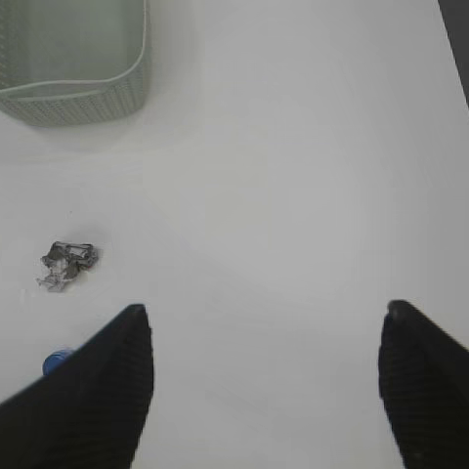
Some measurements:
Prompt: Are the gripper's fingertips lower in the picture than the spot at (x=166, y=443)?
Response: No

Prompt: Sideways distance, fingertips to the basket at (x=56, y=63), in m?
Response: 0.197 meters to the left

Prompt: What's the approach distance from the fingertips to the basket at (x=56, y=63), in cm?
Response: About 39.9 centimeters

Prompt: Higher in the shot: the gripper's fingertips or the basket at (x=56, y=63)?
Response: The basket at (x=56, y=63)

